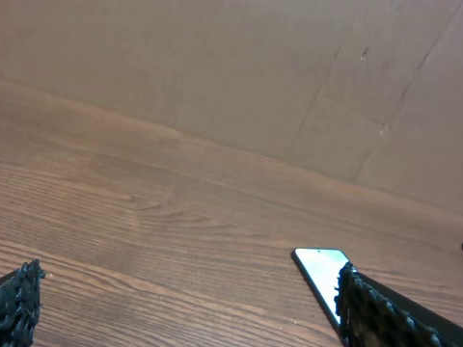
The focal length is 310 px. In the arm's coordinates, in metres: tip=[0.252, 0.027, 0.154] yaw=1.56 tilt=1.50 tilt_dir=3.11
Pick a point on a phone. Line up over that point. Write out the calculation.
Phone: pixel (320, 261)
Going straight down, the gripper lands: below the picture
Offset right in the picture ≈ 0.208 m
Offset up in the picture ≈ 0.209 m
Picture right, in the arm's axes = (cos(yaw), sin(yaw)) = (cos(1.56), sin(1.56)) = (0.011, 1.000)
Picture up, in the arm's axes = (-sin(yaw), cos(yaw)) = (-1.000, 0.011)
Move = offset right × picture right + offset up × picture up = 0.208 × (0.011, 1.000) + 0.209 × (-1.000, 0.011) = (-0.207, 0.210) m
New position = tip + move = (0.252, 0.027) + (-0.207, 0.210) = (0.045, 0.237) m
Length of the move = √((-0.207)² + 0.210²) = 0.295 m
Already lined up (within 0.02 m)? 0.295 ≥ 0.02, so no
